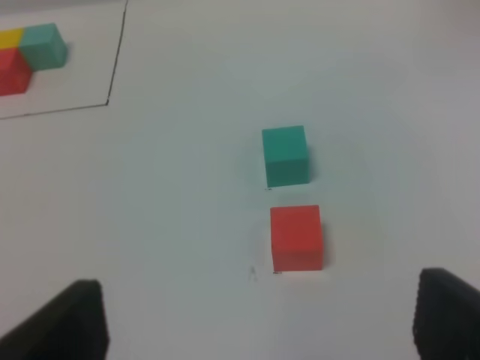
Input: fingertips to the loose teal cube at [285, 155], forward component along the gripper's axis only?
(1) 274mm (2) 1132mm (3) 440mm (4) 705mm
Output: 1
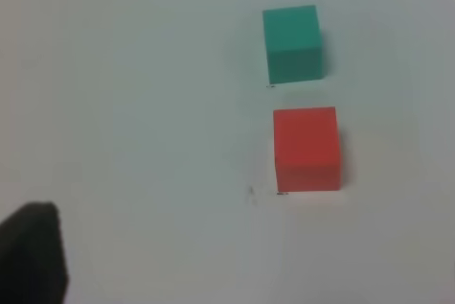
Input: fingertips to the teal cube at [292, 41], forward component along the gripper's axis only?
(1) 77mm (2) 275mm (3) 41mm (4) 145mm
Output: 2
